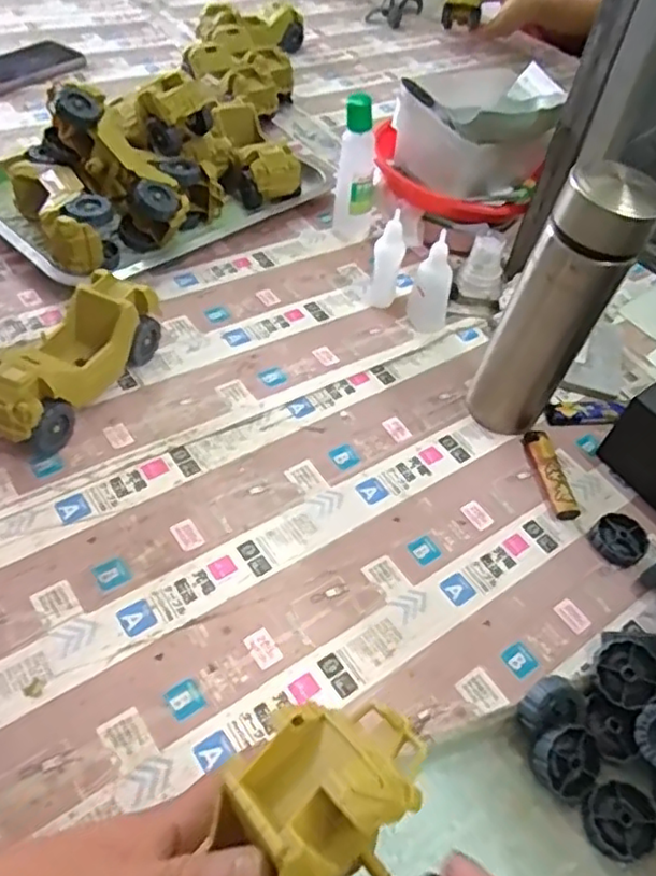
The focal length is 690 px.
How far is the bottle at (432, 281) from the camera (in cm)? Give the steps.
Endpoints: (442, 230), (424, 333)
Actual size ≈ 9.3 cm
Apparent size = √((442 - 424)² + (333 - 230)²) = 105 px
Depth = focal length · actual size / apparent size = 690 · 9.3 / 105 = 61.1 cm
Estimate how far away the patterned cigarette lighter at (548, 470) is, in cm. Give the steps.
Endpoints: (531, 430), (572, 520)
Actual size ≈ 7.7 cm
Apparent size = √((572 - 531)² + (520 - 430)²) = 99 px
Depth = focal length · actual size / apparent size = 690 · 7.7 / 99 = 53.7 cm
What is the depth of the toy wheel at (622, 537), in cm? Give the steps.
Endpoints: (598, 519), (640, 560)
Actual size ≈ 4.3 cm
Apparent size = √((640 - 598)² + (560 - 519)²) = 59 px
Depth = focal length · actual size / apparent size = 690 · 4.3 / 59 = 50.3 cm
